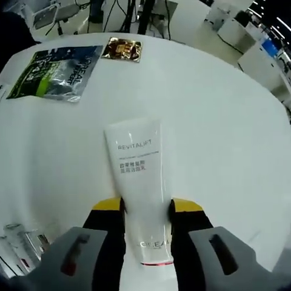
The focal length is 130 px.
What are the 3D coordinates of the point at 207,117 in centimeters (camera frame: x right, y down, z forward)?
(9.0, -4.1, 17.0)

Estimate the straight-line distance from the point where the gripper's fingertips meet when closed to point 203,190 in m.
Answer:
0.062

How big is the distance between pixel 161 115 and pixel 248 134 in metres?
0.186

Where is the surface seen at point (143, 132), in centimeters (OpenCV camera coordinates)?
(-0.2, -1.3, 13.7)

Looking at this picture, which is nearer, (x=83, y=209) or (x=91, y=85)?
(x=83, y=209)

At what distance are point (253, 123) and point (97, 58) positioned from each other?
1.075ft

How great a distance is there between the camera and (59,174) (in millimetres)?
114

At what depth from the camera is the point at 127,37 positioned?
18.1 centimetres

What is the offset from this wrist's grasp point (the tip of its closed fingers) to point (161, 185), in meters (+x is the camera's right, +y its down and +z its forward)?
(0.000, -0.017, -0.018)

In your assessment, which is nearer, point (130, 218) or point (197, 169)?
point (130, 218)

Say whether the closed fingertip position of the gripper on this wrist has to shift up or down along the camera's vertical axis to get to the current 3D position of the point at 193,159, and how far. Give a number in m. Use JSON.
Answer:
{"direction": "up", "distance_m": 0.035}

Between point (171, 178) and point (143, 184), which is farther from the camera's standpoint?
point (171, 178)

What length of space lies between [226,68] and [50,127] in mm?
375

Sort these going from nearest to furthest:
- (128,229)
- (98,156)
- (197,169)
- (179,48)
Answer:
(128,229) < (98,156) < (197,169) < (179,48)

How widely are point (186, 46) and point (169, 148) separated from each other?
238 millimetres

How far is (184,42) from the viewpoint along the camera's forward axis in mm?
1302

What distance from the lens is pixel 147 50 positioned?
0.591ft

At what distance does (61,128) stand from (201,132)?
17.7 cm

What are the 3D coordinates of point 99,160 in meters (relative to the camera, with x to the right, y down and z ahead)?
(-0.048, 0.016, 0.127)

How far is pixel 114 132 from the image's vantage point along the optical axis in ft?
0.444

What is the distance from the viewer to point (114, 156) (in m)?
0.126

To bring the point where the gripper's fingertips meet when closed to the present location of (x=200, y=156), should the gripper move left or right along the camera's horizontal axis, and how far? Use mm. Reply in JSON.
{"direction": "right", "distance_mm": 56}

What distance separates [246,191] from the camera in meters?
0.161

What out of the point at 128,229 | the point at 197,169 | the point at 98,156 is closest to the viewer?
the point at 128,229

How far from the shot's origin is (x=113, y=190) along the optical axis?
0.123 m

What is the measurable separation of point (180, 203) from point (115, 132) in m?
0.096

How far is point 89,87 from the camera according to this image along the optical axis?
14.3cm
